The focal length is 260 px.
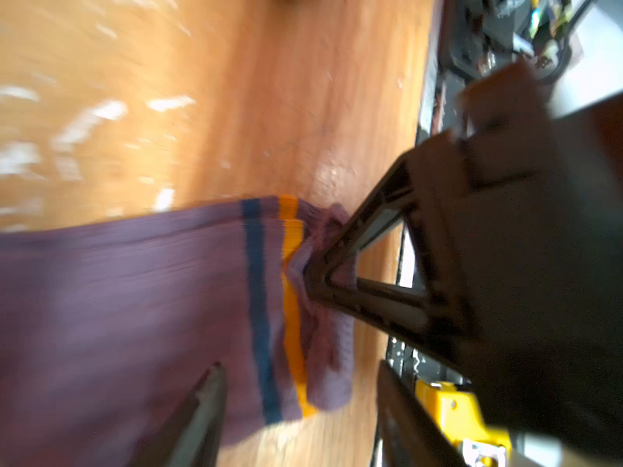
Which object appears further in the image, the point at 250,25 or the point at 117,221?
the point at 250,25

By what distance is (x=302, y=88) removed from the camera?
153mm

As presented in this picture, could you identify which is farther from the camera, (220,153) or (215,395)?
(220,153)

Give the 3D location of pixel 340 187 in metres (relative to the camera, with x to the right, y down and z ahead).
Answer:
(0.017, -0.026, 0.158)

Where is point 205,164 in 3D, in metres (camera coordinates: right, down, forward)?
(-0.054, -0.033, 0.129)

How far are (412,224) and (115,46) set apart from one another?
0.152m

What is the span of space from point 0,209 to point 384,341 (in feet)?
0.628

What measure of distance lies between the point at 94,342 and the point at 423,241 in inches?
5.29

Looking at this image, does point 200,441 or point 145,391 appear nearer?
point 200,441

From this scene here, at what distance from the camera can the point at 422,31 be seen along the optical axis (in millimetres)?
195

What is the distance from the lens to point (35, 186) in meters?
0.102

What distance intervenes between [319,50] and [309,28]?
14 mm

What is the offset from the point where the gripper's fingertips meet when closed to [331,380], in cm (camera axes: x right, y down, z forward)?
(1.5, 1.6, 3.0)

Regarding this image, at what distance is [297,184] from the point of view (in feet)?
0.484

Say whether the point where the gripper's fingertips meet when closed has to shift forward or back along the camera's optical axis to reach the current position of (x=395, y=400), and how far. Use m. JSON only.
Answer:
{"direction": "back", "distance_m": 0.019}

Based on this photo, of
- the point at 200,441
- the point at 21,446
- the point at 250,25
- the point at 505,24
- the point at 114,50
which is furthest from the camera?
the point at 505,24

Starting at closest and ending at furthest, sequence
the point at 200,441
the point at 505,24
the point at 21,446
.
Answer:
1. the point at 200,441
2. the point at 21,446
3. the point at 505,24

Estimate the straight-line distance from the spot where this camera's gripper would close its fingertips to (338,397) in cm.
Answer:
4.3

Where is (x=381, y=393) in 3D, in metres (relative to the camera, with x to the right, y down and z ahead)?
(0.023, 0.049, 0.089)

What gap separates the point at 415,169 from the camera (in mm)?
75

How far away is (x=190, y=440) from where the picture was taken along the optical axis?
6.5 centimetres

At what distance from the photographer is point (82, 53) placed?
112 mm

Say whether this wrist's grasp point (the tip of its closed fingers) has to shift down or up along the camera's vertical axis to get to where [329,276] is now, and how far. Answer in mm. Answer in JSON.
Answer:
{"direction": "up", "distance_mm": 29}

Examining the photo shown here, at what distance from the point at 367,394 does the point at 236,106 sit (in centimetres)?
16.7

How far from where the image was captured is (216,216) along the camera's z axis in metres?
0.129

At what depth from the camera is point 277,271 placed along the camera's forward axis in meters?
0.139

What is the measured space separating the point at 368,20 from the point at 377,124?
69mm
